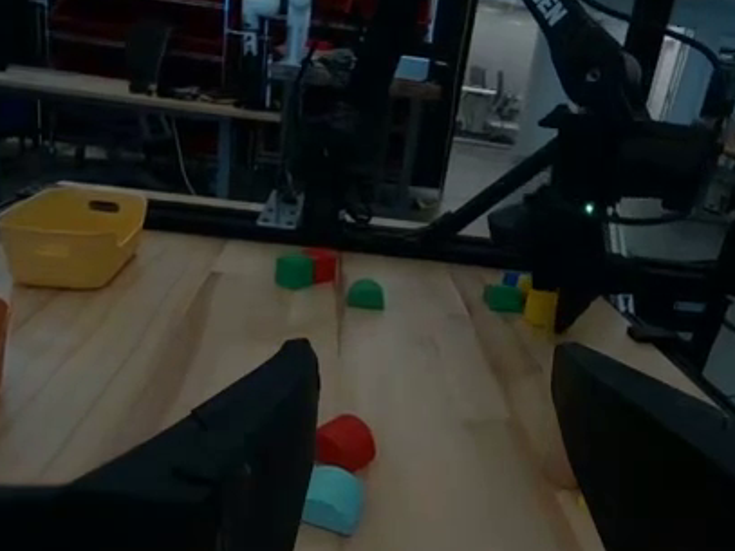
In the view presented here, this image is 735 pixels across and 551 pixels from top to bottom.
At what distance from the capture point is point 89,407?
39.4 cm

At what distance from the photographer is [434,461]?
381 millimetres

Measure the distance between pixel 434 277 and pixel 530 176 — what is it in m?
0.192

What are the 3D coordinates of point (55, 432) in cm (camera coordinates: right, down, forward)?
(-19.2, 9.7, 36.7)

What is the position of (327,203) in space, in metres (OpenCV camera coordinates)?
(-0.049, -0.092, 0.749)

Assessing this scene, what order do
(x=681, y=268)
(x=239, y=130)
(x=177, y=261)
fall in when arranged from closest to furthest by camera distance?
(x=177, y=261) → (x=681, y=268) → (x=239, y=130)

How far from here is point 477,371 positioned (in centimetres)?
50.0

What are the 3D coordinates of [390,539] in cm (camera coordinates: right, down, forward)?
(1.3, 14.3, 31.6)

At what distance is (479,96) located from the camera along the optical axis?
12.394 ft

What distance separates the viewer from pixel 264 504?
0.240ft

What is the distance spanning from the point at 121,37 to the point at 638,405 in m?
3.946

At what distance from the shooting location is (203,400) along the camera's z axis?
16.43 inches

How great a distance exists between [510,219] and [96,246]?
1.273 feet

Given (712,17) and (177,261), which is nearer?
(177,261)

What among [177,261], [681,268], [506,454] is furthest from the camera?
[681,268]

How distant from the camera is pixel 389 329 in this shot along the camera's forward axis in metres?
0.557

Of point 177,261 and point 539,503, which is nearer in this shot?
point 539,503

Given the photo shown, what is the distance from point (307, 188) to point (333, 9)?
2.657 m

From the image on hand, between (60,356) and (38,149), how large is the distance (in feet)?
11.443

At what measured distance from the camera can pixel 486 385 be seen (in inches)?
18.96

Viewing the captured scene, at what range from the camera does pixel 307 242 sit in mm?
768

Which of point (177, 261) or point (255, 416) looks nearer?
point (255, 416)

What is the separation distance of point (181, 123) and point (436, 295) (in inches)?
118.49
